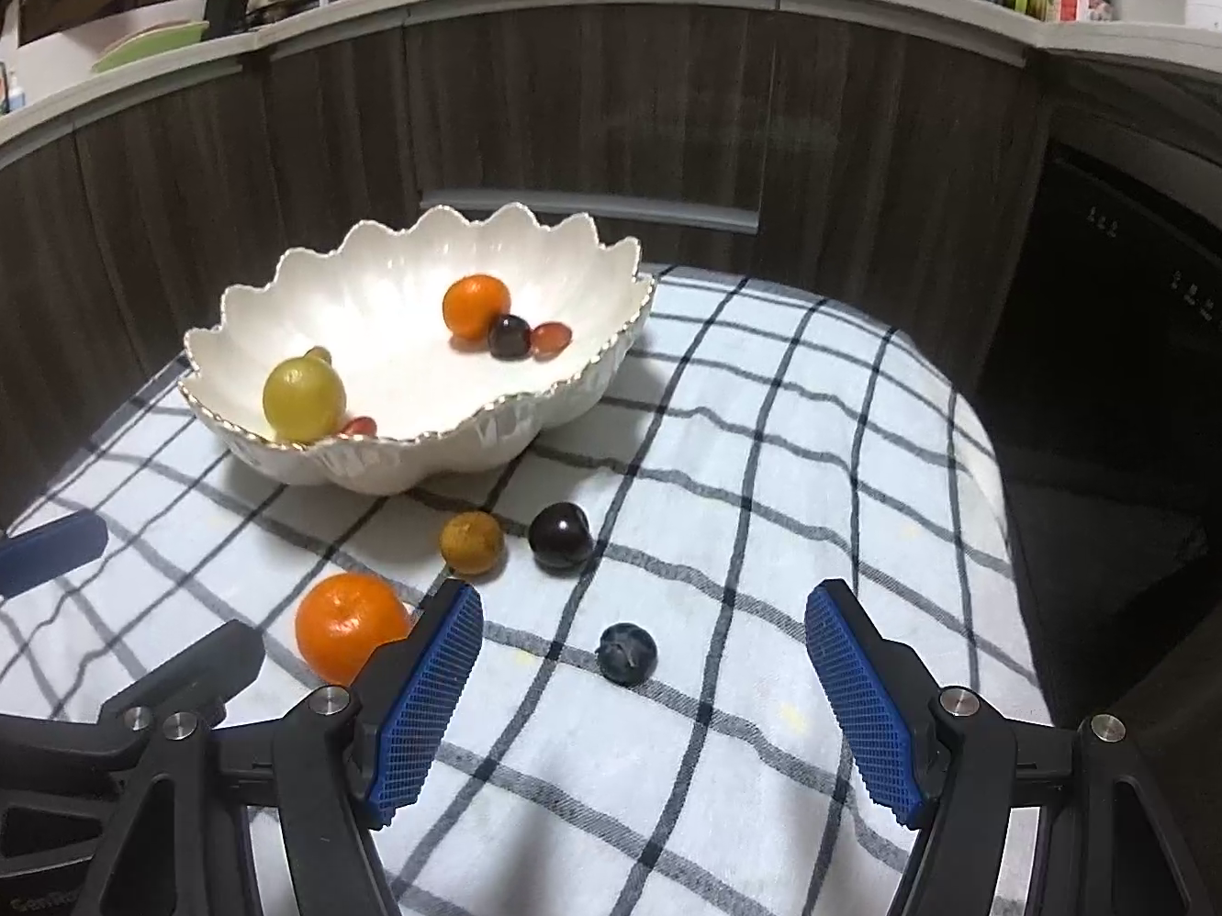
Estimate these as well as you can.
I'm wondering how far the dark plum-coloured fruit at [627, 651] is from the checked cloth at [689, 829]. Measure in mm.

From the checked cloth at [689, 829] to the dark plum-coloured fruit at [627, 651] it is 66 mm.

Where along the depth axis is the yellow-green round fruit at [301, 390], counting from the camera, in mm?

The yellow-green round fruit at [301, 390] appears at a camera distance of 252 mm.

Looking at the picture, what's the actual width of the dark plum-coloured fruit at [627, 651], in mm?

A gripper closing on the dark plum-coloured fruit at [627, 651] needs an opening of about 21 mm.

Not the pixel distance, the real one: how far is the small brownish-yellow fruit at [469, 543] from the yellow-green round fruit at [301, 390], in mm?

From the small brownish-yellow fruit at [469, 543] to the yellow-green round fruit at [301, 390] it is 130 mm.

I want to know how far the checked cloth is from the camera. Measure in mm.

The distance between the lens and the checked cloth is 145 mm.

